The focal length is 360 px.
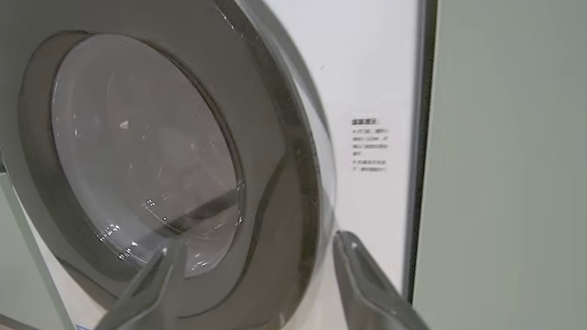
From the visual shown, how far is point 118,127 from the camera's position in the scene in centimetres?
42.1

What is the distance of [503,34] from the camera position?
0.821 ft

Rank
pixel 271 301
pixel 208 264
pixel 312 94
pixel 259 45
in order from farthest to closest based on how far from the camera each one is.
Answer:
pixel 208 264
pixel 271 301
pixel 312 94
pixel 259 45

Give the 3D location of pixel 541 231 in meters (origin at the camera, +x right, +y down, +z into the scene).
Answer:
(0.189, 0.051, 0.284)

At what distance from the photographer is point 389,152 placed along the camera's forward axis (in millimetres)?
299

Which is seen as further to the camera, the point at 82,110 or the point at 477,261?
the point at 82,110

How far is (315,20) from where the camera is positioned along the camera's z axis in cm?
28.2

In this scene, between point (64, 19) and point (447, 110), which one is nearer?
point (447, 110)

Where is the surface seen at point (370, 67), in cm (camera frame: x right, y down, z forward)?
(5.7, -7.2, 28.2)

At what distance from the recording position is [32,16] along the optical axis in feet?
1.172

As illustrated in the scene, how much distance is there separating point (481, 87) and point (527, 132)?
45 mm

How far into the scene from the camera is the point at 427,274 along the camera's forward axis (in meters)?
0.327

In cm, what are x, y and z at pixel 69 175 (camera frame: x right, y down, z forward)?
(-30.7, 1.3, 46.5)

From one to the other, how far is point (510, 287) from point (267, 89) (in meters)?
0.260

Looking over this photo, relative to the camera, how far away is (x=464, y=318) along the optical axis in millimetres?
331

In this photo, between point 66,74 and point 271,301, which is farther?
point 66,74

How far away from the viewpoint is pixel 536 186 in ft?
0.900

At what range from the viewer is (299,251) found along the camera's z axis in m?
0.313

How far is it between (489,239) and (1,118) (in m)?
0.550

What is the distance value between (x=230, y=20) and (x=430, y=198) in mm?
210

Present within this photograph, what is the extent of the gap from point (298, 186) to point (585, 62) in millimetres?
204

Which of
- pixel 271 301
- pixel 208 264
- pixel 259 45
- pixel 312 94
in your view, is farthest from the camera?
pixel 208 264

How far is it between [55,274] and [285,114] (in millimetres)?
542
